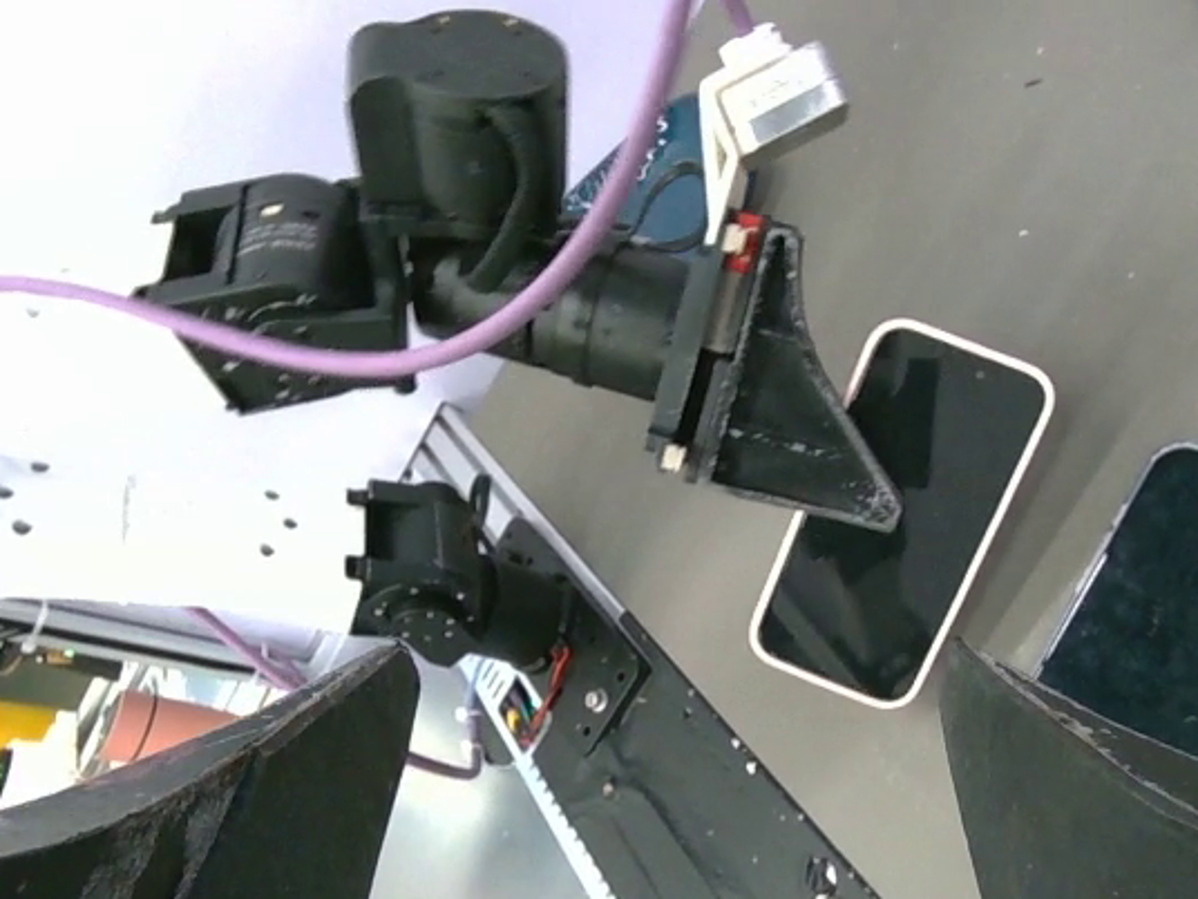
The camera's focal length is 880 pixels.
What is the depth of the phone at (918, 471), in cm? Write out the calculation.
True span ≈ 15.2 cm
Endpoints: (828, 687), (973, 343)
Apparent span = √((973 - 828)² + (687 - 343)²) = 373 px
Distance from the camera = focal length · true span / apparent span = 880 · 15.2 / 373 = 35.9 cm
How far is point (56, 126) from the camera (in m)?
0.57
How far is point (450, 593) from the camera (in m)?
0.48
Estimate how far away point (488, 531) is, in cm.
68.2
